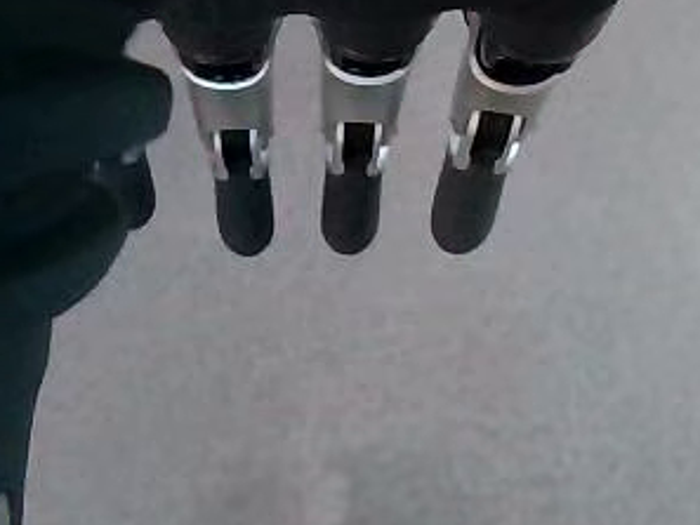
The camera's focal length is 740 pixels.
Prompt: I want the one farther from the camera, the spot at (199, 38) or the spot at (644, 208).
Response: the spot at (644, 208)

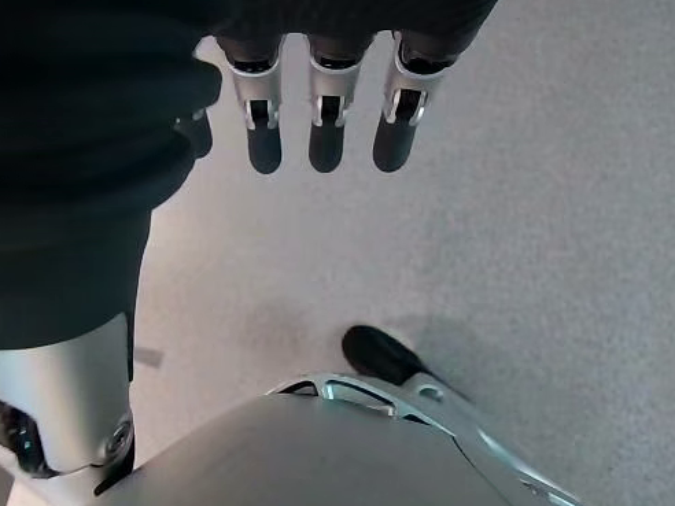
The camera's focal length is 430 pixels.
Prompt: I want the one farther from the camera, the spot at (419, 347) or the spot at (25, 398).
Response: the spot at (419, 347)

